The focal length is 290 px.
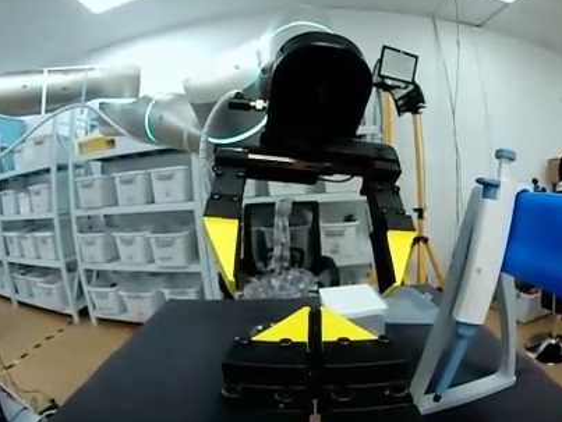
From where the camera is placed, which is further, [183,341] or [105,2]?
[105,2]

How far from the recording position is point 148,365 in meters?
0.415

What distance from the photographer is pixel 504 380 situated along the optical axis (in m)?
0.251

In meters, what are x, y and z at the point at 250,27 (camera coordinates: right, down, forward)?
(-0.318, -1.623, 2.244)

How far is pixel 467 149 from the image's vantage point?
2205 mm

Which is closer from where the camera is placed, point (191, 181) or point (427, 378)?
point (427, 378)

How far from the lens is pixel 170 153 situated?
2261mm

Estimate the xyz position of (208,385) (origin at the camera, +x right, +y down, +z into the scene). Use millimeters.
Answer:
(-115, 257, 374)

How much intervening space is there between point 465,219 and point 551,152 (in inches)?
132.47

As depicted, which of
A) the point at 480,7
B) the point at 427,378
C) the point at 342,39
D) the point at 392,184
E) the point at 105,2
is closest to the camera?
the point at 342,39

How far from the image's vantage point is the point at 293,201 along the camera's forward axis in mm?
1675

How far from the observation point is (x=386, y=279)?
156 millimetres

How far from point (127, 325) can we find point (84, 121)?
1.900 meters

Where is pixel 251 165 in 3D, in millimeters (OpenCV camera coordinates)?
(-20, -32, 201)

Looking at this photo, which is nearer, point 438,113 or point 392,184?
point 392,184

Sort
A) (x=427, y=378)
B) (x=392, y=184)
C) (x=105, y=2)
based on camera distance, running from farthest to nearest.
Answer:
(x=105, y=2) > (x=427, y=378) > (x=392, y=184)

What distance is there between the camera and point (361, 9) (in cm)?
216.0

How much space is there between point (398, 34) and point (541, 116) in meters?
1.847

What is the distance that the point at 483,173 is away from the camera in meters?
2.207

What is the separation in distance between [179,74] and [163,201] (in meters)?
1.211

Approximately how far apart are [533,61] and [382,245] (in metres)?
3.733

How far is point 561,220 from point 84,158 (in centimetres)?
250.8

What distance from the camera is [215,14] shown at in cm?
219.8
